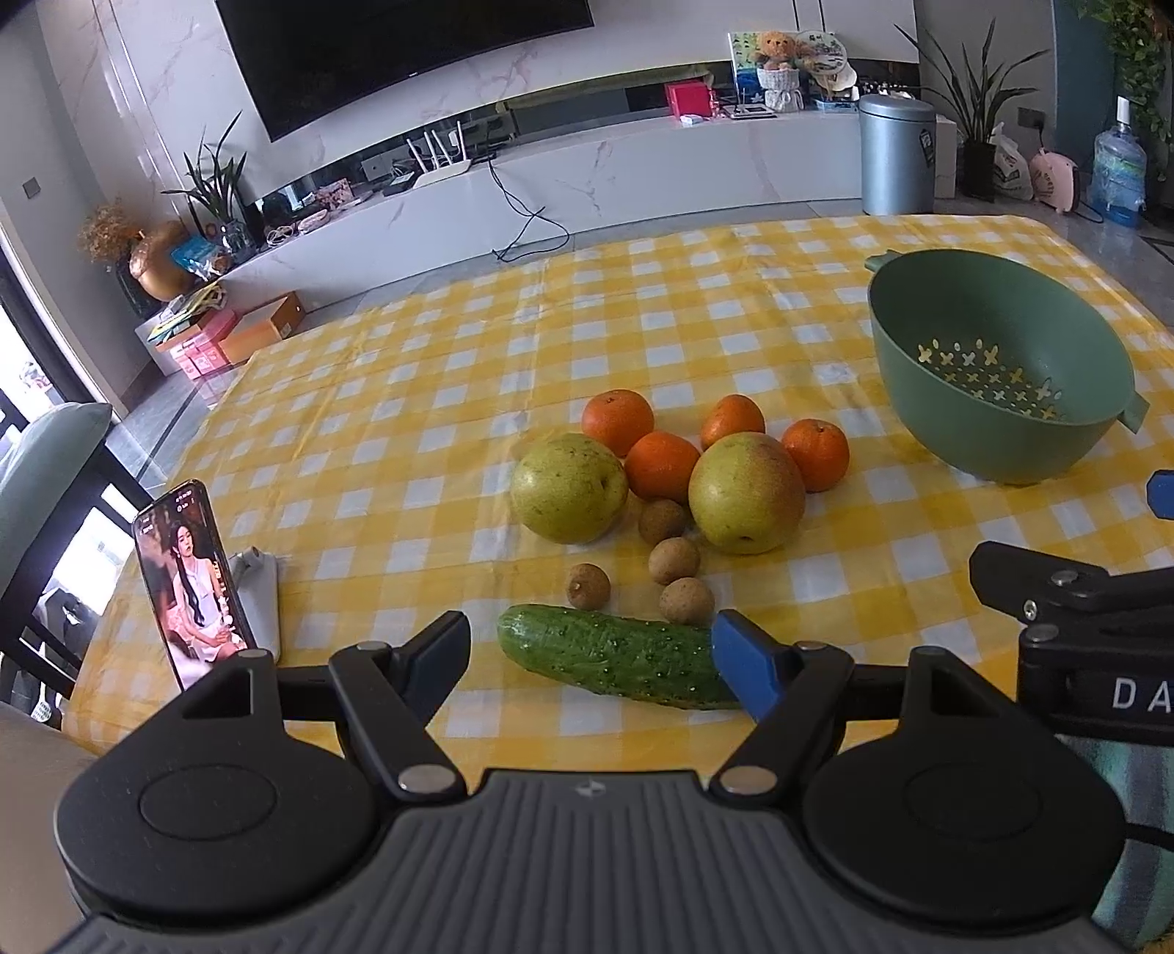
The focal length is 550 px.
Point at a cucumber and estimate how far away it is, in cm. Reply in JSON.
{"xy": [605, 654], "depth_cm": 23.9}
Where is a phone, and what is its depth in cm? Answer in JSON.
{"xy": [197, 614], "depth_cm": 27.8}
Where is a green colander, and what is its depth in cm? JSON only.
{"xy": [1004, 372], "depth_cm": 33.5}
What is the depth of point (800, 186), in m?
1.54
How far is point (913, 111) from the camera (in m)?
1.09
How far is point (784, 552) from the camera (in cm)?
29.2
